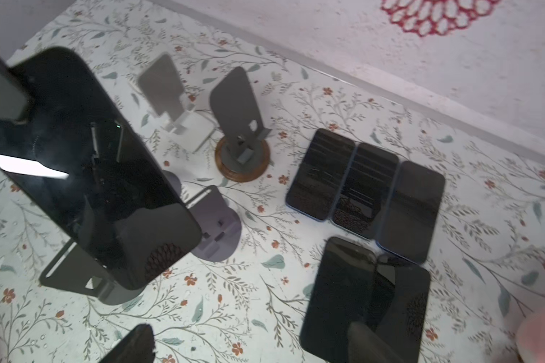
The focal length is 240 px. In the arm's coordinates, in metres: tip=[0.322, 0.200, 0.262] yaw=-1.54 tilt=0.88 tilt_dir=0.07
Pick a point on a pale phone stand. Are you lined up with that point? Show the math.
Pale phone stand: at (185, 127)
Where the gripper would land, going straight down: (256, 319)
Offset right in the image ≈ -0.119 m
Offset up in the image ≈ 0.287 m
Image right, in the arm's axes = (cos(yaw), sin(yaw)) = (cos(-1.54), sin(-1.54)) = (0.031, -1.000)
Image up, in the arm's axes = (-sin(yaw), cos(yaw)) = (1.000, 0.031)
Move = offset right * image right + offset up * image up = -0.119 * (0.031, -1.000) + 0.287 * (1.000, 0.031) = (0.283, 0.128) m
New position = tip + move = (0.322, 0.200) + (0.283, 0.128) = (0.605, 0.328) m
Length of the move = sqrt(0.283^2 + 0.128^2) = 0.311 m
Lined up (within 0.02 m)? 0.311 >= 0.02, so no
